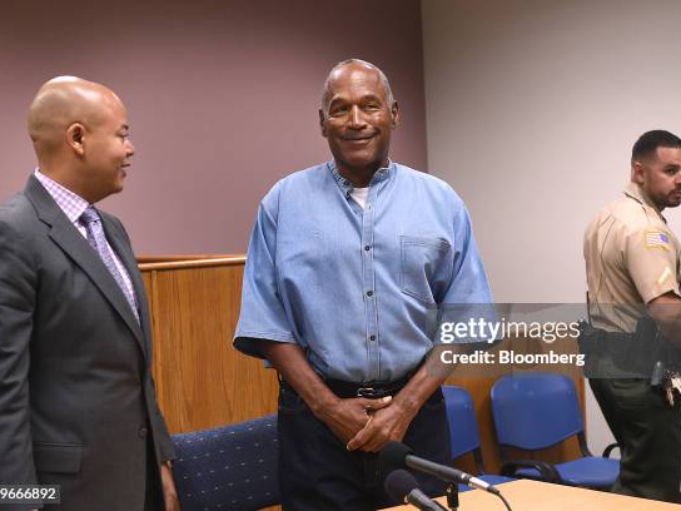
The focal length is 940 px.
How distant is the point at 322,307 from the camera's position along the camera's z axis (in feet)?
7.97

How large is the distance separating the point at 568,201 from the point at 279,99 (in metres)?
2.22

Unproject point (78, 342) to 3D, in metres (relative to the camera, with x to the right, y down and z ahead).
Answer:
(-0.60, 0.20, 2.18)

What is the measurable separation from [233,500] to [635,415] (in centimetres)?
201

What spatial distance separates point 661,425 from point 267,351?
7.10 ft

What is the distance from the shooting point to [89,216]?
2.36 m

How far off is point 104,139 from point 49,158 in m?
0.14

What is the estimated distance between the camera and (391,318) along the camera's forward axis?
242cm

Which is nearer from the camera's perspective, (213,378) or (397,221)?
(397,221)

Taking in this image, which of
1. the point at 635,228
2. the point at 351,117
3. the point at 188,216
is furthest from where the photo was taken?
the point at 188,216

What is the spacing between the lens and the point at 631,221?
405 centimetres

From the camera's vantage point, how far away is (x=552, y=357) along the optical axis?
5.16m

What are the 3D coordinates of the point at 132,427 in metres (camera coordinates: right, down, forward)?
(-0.50, 0.42, 2.29)

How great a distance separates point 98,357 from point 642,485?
2.65 meters

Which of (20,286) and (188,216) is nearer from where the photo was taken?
(20,286)

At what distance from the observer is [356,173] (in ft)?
8.34

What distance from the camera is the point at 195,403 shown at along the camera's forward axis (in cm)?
396

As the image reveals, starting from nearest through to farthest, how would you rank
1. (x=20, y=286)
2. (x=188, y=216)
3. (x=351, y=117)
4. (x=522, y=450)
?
(x=20, y=286)
(x=351, y=117)
(x=522, y=450)
(x=188, y=216)

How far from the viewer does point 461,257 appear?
2577 mm

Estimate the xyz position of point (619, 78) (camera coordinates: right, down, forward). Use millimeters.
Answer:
(1845, -1174, 6207)

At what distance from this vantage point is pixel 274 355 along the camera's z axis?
8.02 feet

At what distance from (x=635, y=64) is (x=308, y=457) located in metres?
4.57
